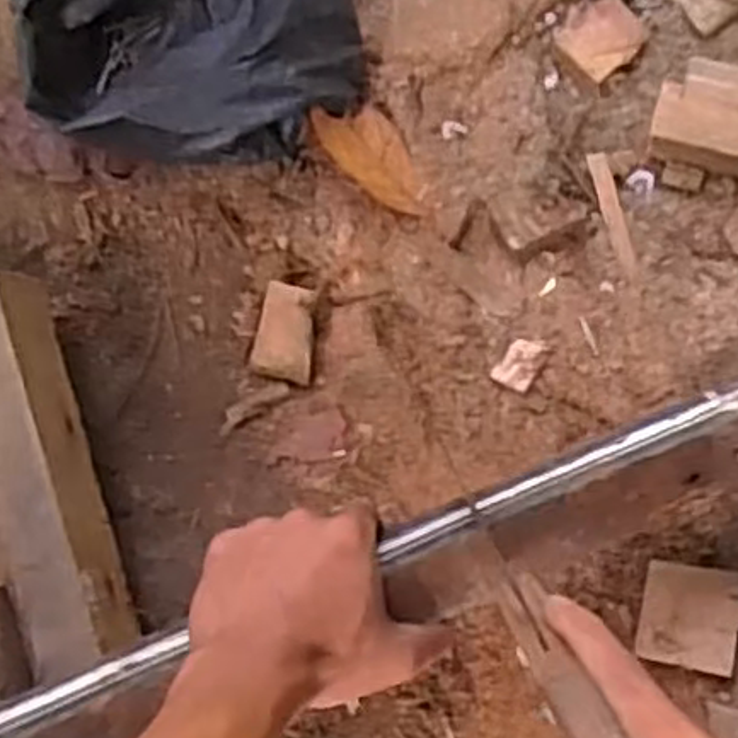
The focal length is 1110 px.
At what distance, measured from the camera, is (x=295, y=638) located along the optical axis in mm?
493

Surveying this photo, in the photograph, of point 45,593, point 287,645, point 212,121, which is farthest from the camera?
point 212,121

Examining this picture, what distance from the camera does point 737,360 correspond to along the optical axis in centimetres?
66.9

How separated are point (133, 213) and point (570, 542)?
1.178ft

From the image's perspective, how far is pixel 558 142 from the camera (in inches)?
28.42

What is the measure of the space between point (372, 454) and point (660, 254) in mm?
222

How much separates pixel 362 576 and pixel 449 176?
12.17 inches

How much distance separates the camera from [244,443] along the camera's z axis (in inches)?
27.11

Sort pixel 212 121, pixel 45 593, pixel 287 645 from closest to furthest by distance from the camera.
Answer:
pixel 287 645
pixel 45 593
pixel 212 121

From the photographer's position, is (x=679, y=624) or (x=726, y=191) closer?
(x=679, y=624)

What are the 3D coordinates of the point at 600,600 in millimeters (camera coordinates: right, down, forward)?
(138, 138, 651)

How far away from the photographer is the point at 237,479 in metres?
0.683

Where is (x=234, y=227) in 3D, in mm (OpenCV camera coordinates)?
(-86, -90, 718)

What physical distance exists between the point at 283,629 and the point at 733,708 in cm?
28.9

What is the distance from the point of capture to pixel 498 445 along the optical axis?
2.201ft

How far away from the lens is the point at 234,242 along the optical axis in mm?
717

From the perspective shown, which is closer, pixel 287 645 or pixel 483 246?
pixel 287 645

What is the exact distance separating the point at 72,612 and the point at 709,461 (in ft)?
1.128

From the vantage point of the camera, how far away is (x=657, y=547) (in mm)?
647

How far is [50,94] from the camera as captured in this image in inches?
27.06

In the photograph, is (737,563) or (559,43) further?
(559,43)

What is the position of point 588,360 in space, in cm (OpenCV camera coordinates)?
(13.6, -0.5, 67.7)

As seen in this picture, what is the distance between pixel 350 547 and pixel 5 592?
0.220 metres
